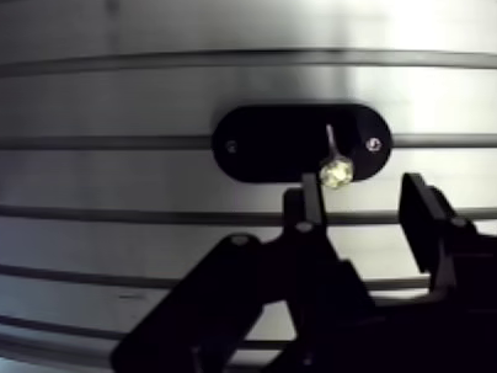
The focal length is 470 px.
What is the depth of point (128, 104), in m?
0.277
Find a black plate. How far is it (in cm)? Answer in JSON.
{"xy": [252, 144], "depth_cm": 27.1}
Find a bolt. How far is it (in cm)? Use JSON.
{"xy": [333, 166], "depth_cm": 22.6}
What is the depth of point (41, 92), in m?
0.276
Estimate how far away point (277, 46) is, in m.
0.266
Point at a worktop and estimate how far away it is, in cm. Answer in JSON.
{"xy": [252, 20], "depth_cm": 26.3}
